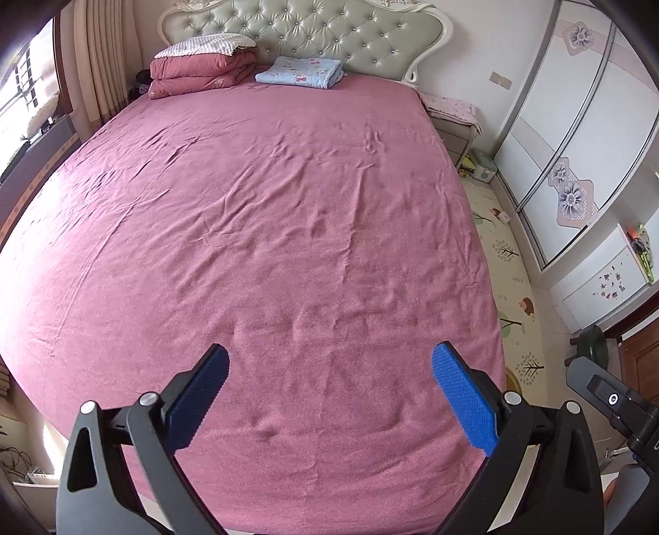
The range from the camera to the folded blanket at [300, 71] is 1139 millimeters.
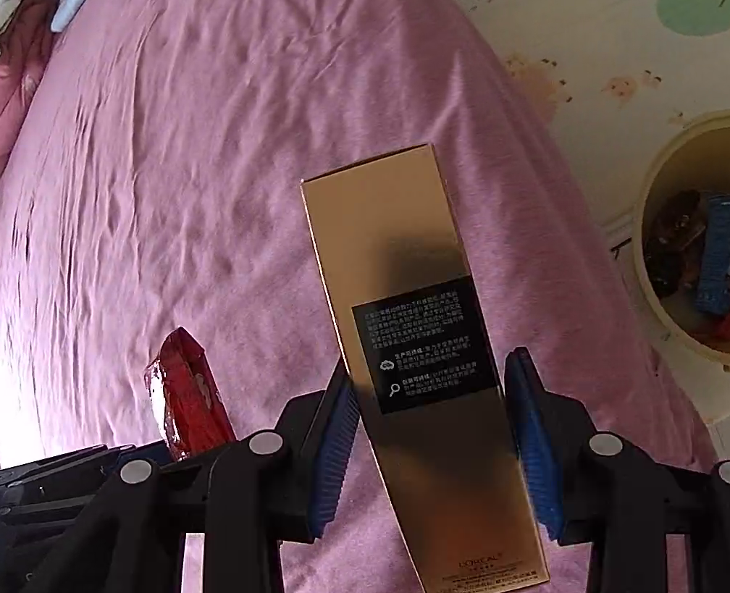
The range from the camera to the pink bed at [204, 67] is 426 millimeters.
